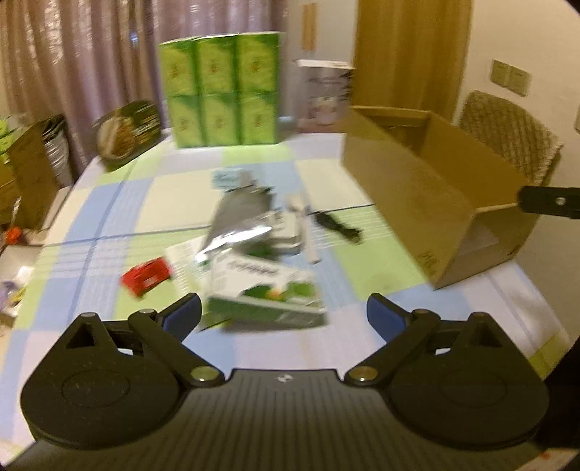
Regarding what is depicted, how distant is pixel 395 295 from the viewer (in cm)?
30.6

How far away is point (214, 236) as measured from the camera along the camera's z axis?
0.312m

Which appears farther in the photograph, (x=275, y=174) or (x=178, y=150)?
(x=178, y=150)

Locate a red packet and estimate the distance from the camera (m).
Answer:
[147, 277], 0.297 m

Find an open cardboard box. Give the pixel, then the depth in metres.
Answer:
(428, 188), 0.293 metres

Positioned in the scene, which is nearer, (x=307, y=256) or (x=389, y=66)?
(x=307, y=256)

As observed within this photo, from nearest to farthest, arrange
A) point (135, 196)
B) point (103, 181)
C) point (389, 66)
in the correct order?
point (135, 196) < point (103, 181) < point (389, 66)

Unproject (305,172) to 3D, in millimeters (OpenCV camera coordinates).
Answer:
(39, -115, 518)

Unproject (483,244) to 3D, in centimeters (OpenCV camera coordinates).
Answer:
(24.2, 1.5, 26.7)

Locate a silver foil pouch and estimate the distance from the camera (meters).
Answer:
[239, 225], 0.313 meters

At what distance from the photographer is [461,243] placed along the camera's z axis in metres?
0.252

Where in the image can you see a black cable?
[337,226]

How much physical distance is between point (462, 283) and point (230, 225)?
0.321 m

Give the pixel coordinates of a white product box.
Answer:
(326, 94)

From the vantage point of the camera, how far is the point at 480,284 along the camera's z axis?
1.019 ft

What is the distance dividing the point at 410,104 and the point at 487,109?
0.956ft

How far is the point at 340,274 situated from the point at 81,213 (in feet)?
1.547

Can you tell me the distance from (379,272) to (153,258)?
0.305 meters

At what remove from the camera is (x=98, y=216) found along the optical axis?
403mm

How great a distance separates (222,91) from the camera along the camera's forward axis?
0.508 m

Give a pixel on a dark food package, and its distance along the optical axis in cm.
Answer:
[127, 130], 52.0 cm

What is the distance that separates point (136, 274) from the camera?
292mm

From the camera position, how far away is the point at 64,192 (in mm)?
1050
